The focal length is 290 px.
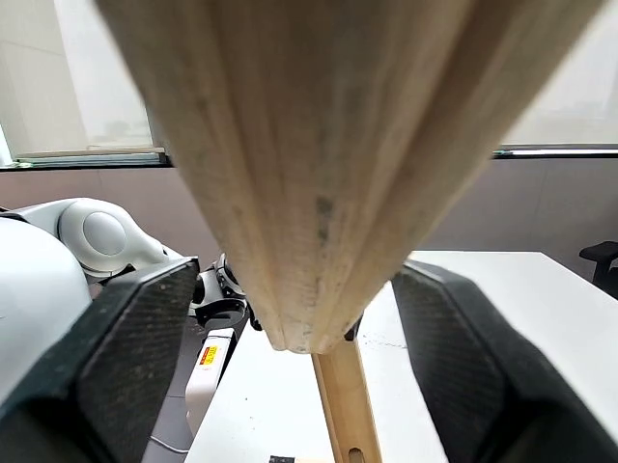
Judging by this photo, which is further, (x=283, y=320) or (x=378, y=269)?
(x=283, y=320)

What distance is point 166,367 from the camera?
80 mm

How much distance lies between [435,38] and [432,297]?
54mm

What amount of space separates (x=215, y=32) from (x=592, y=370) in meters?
0.63

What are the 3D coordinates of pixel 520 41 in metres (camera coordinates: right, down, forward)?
(0.025, -0.024, 0.034)

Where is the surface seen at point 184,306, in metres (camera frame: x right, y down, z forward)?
(-0.037, 0.018, 0.092)

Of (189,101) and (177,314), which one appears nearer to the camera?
(189,101)

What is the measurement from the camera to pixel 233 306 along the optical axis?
39.3 centimetres

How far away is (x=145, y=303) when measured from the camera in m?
0.07

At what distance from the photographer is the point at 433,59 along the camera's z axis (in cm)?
3.7

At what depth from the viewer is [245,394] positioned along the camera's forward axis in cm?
42.2

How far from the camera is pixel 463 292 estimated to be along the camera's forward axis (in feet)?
0.22

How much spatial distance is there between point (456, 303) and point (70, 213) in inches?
11.91

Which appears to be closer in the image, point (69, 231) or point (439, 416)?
point (439, 416)

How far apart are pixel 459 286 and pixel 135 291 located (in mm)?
76

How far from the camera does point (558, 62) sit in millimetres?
36

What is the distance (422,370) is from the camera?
77 millimetres

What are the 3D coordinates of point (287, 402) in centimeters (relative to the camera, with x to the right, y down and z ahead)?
(-2.2, 21.4, 40.7)

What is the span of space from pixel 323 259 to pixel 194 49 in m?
0.04

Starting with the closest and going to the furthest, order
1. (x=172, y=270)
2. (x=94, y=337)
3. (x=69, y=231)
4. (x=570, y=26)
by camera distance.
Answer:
(x=570, y=26) < (x=94, y=337) < (x=172, y=270) < (x=69, y=231)

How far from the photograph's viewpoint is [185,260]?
3.69 inches

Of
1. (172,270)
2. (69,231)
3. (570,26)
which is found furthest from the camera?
(69,231)
